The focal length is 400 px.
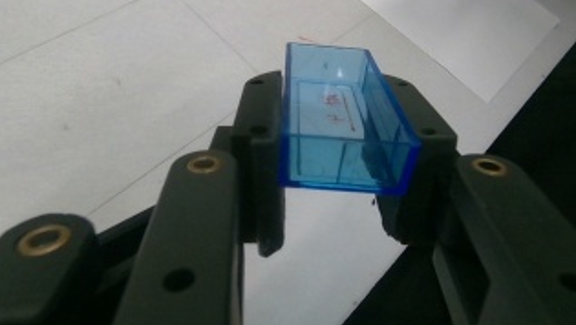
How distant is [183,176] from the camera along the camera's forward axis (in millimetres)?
77

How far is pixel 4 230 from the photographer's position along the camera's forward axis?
0.534 ft

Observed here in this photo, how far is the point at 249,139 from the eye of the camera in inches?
3.40

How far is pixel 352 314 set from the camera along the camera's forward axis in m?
0.173

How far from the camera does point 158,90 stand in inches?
8.01

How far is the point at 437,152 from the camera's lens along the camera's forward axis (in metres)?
0.086

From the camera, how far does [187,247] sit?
0.060 meters

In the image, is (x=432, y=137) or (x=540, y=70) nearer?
(x=432, y=137)

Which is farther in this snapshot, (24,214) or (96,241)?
(24,214)

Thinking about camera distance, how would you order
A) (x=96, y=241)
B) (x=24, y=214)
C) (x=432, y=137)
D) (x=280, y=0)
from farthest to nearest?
(x=280, y=0) > (x=24, y=214) > (x=432, y=137) > (x=96, y=241)

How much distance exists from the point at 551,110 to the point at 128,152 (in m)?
0.276

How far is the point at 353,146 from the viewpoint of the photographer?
0.085 metres

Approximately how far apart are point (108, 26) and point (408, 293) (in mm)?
206

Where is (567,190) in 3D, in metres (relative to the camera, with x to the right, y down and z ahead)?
(0.168, 0.017, 0.233)

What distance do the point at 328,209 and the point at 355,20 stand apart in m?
0.129

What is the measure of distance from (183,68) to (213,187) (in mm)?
154

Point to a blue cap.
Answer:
(341,121)

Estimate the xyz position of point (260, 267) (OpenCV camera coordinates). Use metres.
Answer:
(-0.012, 0.045, 0.174)
